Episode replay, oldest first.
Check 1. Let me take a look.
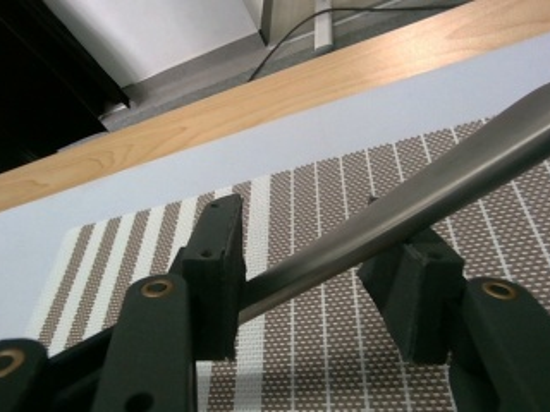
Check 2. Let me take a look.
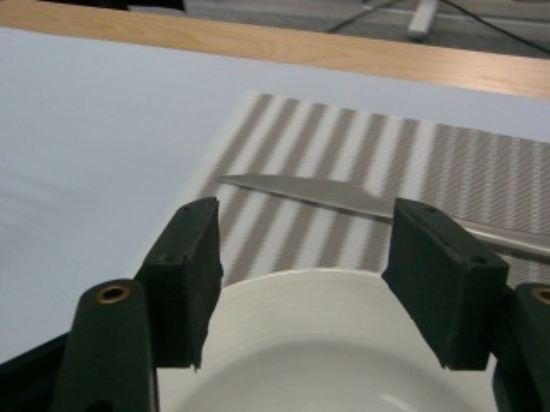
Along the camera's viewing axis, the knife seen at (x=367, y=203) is 22.9cm out.
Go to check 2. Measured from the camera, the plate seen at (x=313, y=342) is 17.0cm away.
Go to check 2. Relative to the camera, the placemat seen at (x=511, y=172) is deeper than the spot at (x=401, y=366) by 7.1cm.
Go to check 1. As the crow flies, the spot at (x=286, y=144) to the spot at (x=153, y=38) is 167.6cm.
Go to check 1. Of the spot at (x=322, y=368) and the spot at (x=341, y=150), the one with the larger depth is the spot at (x=341, y=150).
